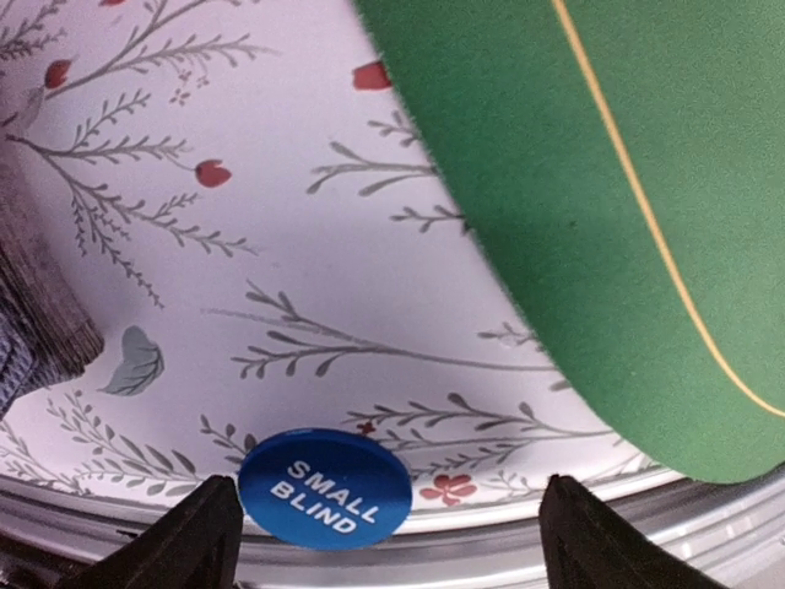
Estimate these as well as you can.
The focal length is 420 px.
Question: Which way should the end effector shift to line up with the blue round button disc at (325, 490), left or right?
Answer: left

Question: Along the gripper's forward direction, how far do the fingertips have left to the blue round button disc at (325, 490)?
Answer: 0.007 metres

